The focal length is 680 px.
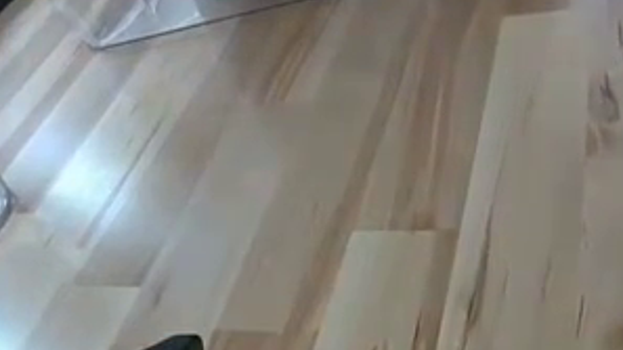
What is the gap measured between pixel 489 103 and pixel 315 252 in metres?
0.104

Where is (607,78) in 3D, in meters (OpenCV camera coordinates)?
(0.128, -0.042, 0.287)

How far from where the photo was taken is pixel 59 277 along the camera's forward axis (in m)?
0.313

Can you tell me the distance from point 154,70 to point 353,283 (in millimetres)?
229

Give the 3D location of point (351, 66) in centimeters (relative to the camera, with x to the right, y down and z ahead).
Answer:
(2.2, -5.6, 36.0)

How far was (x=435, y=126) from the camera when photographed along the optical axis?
30.2cm

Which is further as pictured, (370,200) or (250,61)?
(250,61)

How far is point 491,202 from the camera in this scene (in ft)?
0.846

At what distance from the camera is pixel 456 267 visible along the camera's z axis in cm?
24.0

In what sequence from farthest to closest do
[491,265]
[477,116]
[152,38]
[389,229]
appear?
1. [152,38]
2. [477,116]
3. [389,229]
4. [491,265]

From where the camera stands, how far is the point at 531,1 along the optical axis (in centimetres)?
35.0

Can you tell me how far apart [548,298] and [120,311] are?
0.171 meters

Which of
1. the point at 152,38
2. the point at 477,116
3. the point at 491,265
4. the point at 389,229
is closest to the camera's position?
the point at 491,265

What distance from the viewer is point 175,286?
283 mm

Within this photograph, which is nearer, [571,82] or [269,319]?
[269,319]

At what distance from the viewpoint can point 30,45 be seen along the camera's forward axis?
0.514 metres

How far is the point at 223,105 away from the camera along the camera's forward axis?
374 mm

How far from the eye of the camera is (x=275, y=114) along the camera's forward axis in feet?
1.150

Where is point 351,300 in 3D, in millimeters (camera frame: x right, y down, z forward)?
(15, 46, 246)

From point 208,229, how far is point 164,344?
20.5 centimetres

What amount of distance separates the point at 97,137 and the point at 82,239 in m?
0.083

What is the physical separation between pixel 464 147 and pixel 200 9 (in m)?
0.236

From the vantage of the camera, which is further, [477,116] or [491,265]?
[477,116]
